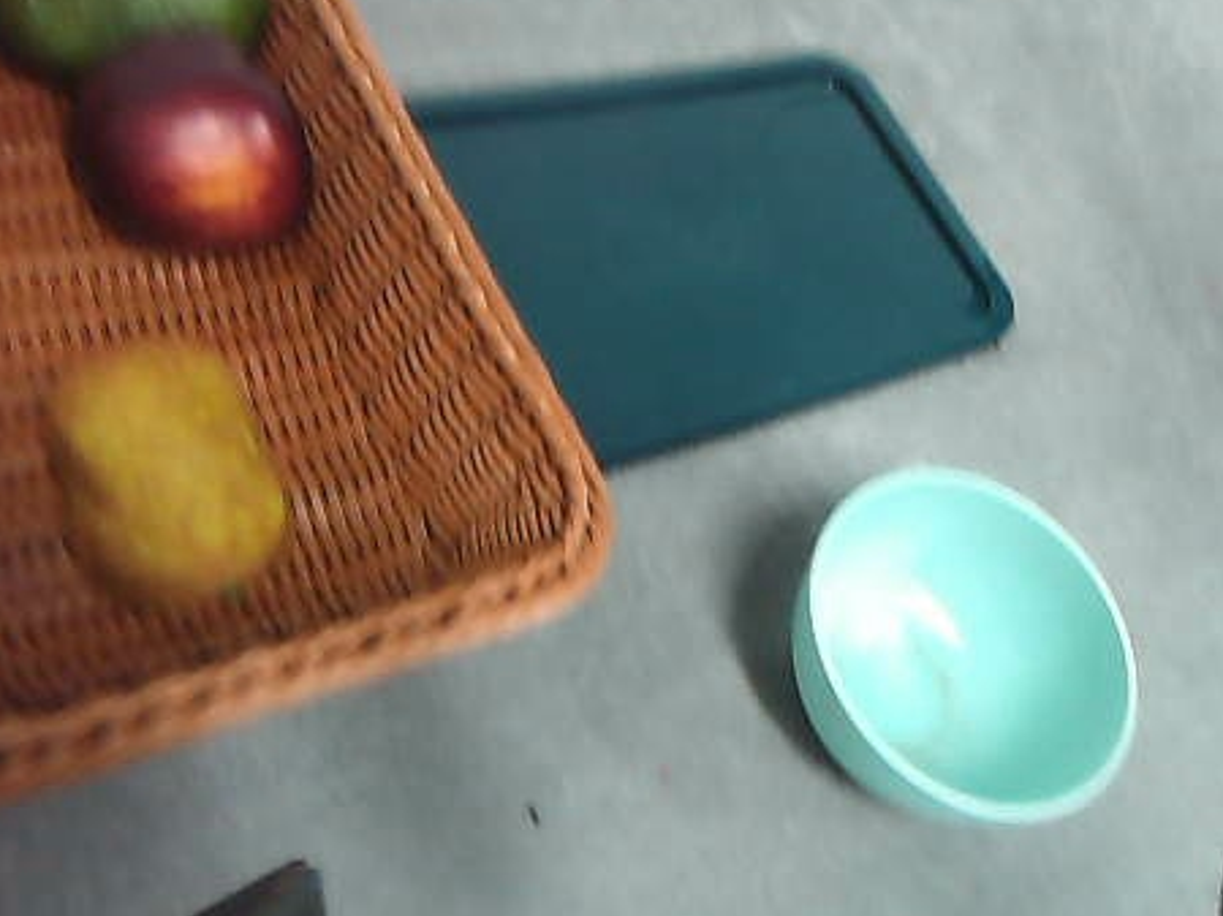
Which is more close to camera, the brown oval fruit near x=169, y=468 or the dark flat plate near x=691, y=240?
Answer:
The brown oval fruit.
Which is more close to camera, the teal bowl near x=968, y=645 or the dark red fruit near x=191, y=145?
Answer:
The dark red fruit.
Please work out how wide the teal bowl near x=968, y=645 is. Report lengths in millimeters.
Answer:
120 millimeters.
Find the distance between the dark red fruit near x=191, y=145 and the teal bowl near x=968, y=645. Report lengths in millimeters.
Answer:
299 millimeters.
